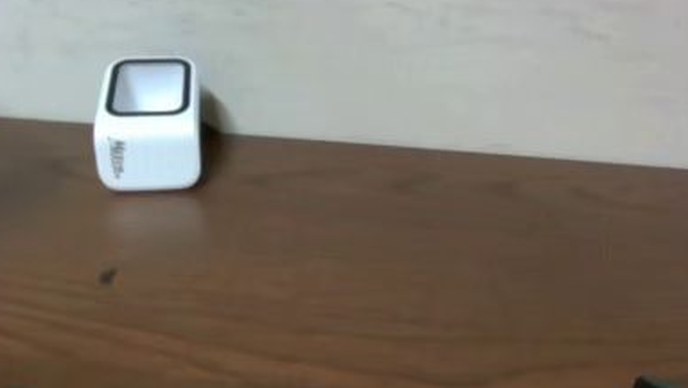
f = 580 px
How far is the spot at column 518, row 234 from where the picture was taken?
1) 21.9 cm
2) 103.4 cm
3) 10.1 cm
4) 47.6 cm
4
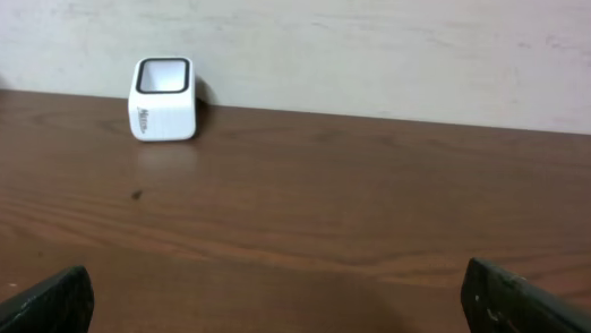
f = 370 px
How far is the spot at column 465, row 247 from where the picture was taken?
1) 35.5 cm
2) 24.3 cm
1
